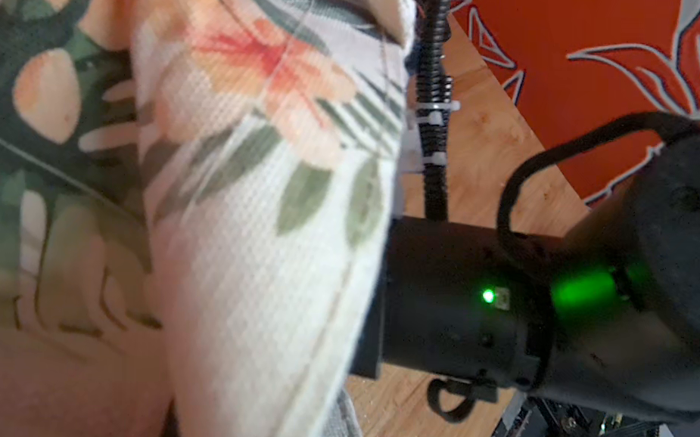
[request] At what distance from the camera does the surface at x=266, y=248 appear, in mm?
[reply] 79 mm
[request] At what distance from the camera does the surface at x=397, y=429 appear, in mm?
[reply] 434 mm
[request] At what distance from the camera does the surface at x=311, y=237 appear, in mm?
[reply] 81 mm
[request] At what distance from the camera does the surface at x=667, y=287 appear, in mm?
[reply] 168 mm
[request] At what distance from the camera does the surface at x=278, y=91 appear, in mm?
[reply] 87 mm
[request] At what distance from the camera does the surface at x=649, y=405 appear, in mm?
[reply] 218 mm
